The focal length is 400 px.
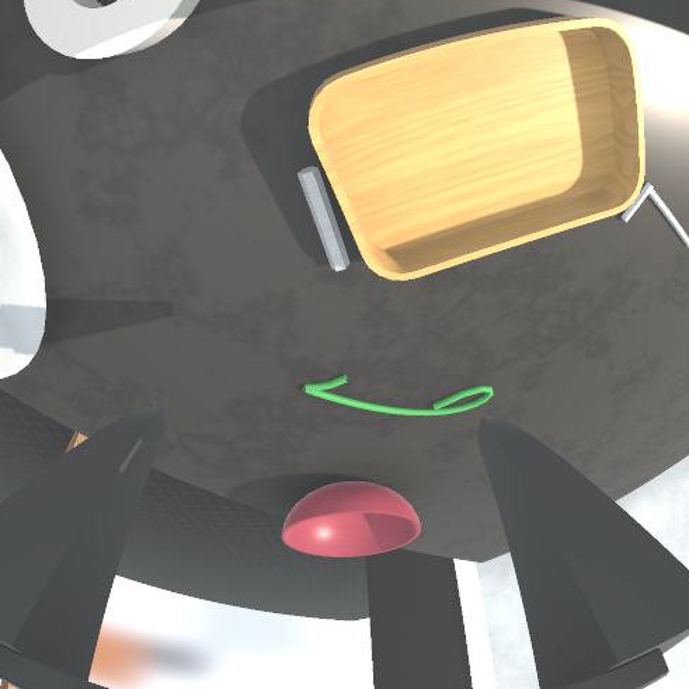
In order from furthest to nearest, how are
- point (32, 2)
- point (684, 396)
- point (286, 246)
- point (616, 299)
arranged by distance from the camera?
point (684, 396) > point (616, 299) > point (286, 246) > point (32, 2)

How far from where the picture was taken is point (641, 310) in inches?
8.61

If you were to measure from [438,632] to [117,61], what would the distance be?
2128 millimetres

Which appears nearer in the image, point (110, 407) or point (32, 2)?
point (32, 2)

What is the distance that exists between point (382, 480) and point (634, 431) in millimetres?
267

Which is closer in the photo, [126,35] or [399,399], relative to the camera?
[126,35]

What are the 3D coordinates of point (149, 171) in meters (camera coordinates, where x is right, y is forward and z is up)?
(-0.084, 0.147, 0.074)

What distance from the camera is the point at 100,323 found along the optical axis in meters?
0.20

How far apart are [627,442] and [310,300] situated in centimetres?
37.4

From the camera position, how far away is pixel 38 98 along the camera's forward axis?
114 mm

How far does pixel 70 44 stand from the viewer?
0.09 m

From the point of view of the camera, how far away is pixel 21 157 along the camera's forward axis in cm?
13.0

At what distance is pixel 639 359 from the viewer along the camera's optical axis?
0.25 m

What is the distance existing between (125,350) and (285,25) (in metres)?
0.20

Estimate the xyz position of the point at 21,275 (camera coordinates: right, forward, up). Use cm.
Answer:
(-17.0, 16.0, 3.5)

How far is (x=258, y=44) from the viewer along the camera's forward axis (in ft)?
0.38

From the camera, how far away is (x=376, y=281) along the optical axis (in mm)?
195
